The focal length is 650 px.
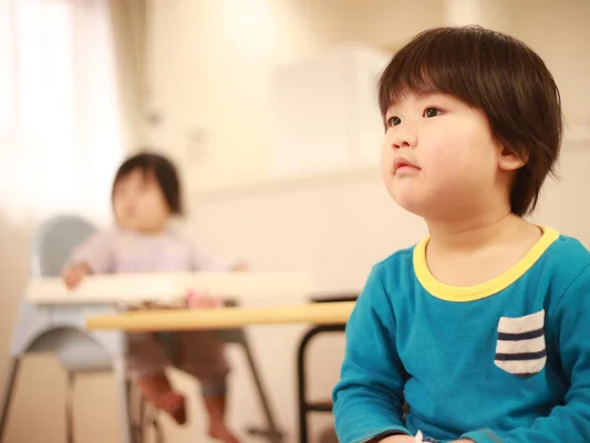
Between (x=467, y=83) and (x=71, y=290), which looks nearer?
(x=467, y=83)

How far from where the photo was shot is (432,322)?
59 cm

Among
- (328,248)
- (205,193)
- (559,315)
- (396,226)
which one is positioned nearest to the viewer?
(559,315)

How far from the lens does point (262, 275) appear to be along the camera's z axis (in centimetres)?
130

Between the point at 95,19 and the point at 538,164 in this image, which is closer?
the point at 538,164

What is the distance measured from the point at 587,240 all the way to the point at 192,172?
3.29 feet

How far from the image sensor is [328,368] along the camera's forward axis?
1.35m

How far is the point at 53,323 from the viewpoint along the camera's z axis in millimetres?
1275

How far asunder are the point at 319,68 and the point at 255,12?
24 centimetres

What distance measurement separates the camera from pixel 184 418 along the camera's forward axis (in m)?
1.24

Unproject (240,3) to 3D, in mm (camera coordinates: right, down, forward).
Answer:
(-123, -493, 1485)

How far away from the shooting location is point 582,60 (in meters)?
0.88

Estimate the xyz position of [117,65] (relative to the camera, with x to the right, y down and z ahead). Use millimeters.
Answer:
(-412, -362, 1530)

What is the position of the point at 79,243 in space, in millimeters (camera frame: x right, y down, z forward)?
(-461, 46, 1405)

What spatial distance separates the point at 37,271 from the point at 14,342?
15cm

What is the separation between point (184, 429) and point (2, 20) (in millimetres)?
955

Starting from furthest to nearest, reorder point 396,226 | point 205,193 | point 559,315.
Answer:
point 205,193 → point 396,226 → point 559,315

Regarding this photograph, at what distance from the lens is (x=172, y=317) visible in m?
0.97

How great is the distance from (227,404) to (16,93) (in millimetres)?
809

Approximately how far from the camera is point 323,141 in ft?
4.30

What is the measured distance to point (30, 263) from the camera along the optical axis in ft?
4.56

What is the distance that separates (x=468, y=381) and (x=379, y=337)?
0.32 feet

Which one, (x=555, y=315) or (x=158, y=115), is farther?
(x=158, y=115)
